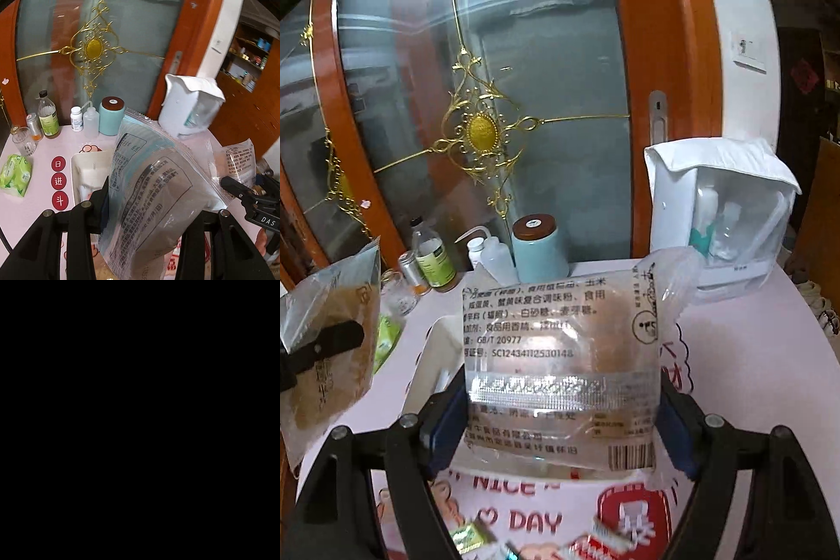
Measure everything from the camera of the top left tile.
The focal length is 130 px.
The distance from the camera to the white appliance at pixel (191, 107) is 45.8 centimeters.
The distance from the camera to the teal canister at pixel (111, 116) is 47.1 centimeters.
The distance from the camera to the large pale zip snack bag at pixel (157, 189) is 6.5 centimeters.
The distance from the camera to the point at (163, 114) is 59.6 centimeters.
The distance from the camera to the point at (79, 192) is 31.7 centimeters.
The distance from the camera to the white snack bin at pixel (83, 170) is 39.3 centimeters.
